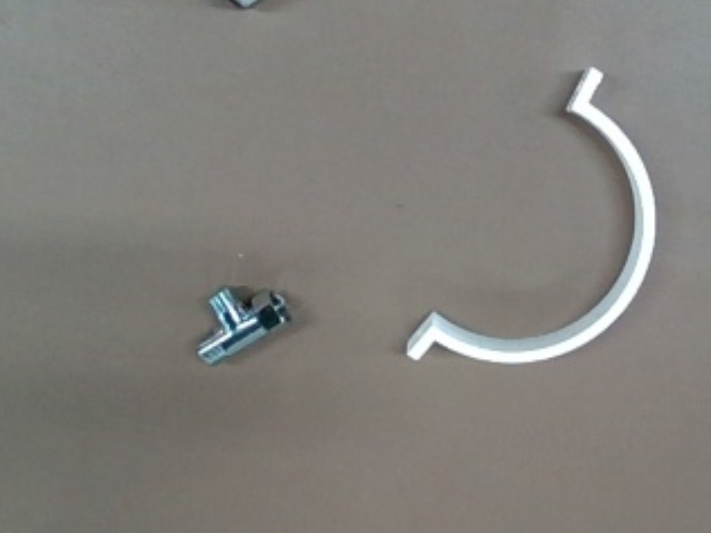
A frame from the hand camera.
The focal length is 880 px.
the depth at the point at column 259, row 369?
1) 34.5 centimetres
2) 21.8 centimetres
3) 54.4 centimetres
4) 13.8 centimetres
3)
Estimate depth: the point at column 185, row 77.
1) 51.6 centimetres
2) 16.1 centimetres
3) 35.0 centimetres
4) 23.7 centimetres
1)
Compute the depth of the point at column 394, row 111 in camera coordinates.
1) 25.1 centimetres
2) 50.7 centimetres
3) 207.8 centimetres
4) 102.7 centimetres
2)
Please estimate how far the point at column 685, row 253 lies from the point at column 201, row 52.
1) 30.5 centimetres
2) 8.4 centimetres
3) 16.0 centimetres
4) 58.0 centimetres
1)
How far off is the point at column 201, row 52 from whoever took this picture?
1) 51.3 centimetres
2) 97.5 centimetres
1)
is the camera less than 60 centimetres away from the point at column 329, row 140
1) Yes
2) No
1)
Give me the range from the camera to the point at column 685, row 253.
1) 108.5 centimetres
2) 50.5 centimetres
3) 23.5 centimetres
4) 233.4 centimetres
2)
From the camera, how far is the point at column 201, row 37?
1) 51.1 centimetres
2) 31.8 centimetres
1)
